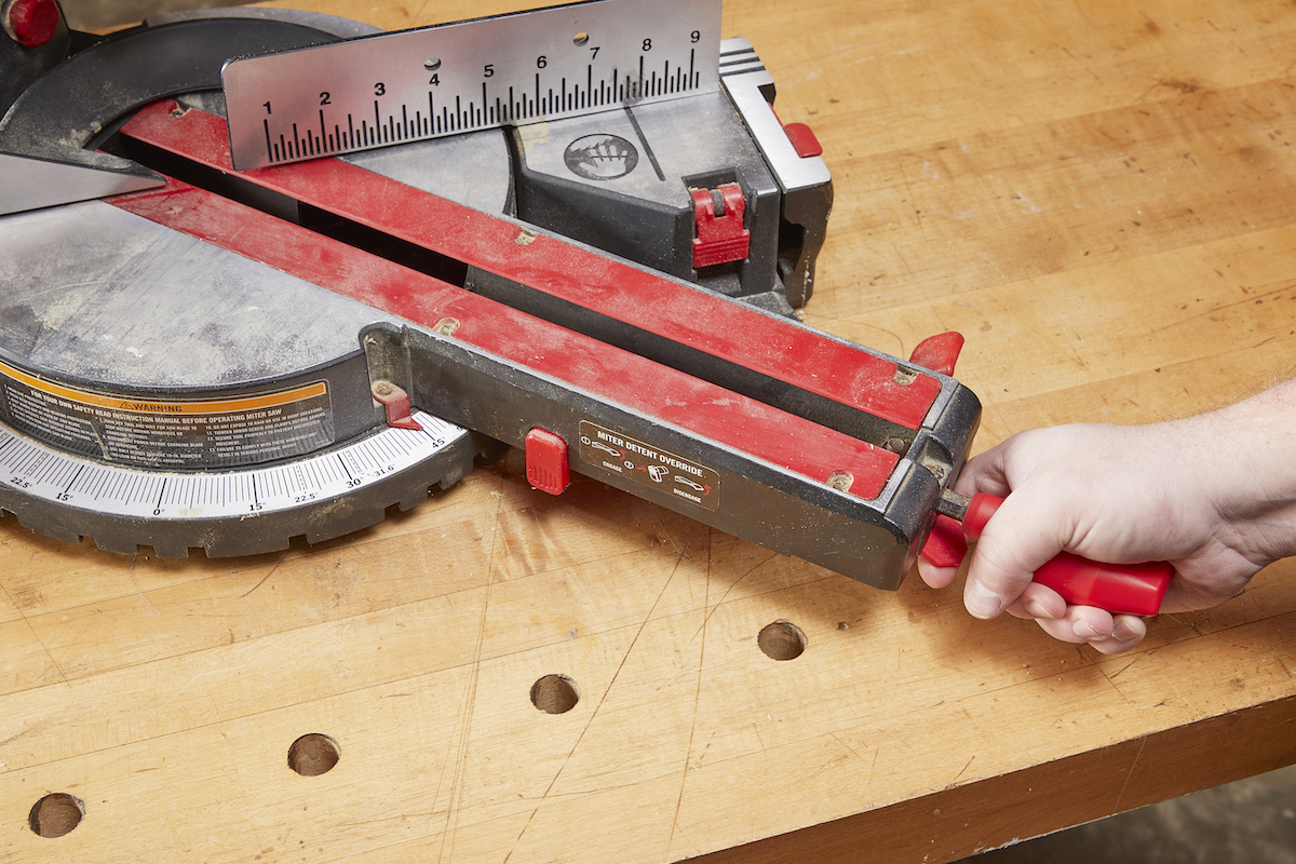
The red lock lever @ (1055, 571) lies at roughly 0.814 metres from the camera.
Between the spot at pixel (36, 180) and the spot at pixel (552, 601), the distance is 0.322 metres.
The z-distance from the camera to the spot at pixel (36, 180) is 0.886 metres.
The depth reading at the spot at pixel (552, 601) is 0.870 metres.
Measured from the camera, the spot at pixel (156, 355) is 0.841 metres away.
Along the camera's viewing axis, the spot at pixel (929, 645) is 0.860 metres out.
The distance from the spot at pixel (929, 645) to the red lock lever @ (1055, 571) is 0.077 metres.
